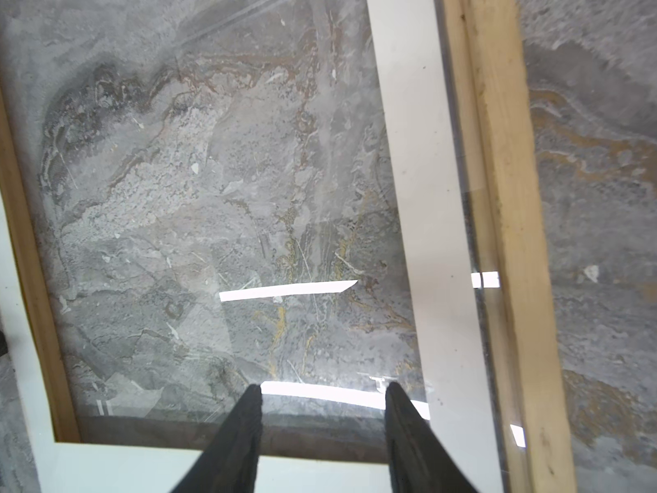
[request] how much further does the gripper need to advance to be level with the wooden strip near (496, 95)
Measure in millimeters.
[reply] I'd say 48mm.
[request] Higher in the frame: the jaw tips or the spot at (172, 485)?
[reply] The jaw tips are higher in the frame.
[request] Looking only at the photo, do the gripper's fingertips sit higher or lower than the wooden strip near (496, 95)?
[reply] The gripper's fingertips are lower in the photo.
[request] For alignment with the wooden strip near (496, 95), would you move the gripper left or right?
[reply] From what I can see, right.
